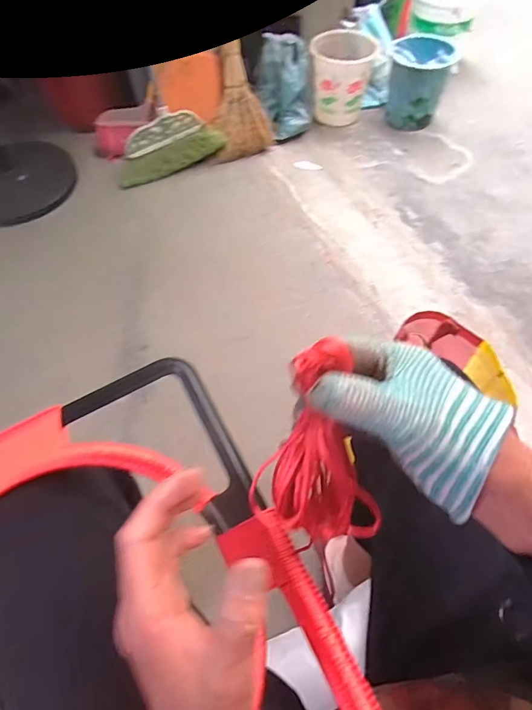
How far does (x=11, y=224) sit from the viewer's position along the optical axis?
4.185 feet

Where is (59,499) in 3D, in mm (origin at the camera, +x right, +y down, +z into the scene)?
(-175, 122, 361)

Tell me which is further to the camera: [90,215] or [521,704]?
[90,215]

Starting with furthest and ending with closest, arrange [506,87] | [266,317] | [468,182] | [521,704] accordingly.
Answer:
[506,87], [468,182], [266,317], [521,704]

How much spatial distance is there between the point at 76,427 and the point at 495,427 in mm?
820

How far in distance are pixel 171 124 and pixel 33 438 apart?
120.0 centimetres

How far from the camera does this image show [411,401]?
23.3cm

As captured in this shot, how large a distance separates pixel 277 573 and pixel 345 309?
857 millimetres

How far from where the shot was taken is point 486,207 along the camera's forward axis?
133.1 cm

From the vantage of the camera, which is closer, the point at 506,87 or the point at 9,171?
the point at 9,171

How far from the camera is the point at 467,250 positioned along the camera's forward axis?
49.90 inches

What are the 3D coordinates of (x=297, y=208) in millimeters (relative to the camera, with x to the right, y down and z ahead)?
(95, -448, 1308)

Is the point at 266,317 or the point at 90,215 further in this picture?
the point at 90,215

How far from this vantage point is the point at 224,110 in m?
1.345

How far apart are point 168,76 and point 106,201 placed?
1.332ft

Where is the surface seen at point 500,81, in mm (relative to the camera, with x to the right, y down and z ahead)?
(897, -1042, 1628)

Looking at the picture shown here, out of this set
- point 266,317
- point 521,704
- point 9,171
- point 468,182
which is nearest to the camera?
point 521,704

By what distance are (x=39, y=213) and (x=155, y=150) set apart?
406mm

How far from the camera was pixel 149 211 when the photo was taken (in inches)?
50.70

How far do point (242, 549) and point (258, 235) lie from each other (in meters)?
1.047

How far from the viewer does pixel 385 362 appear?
259 mm

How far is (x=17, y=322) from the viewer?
43.30 inches

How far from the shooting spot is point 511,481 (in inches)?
8.85
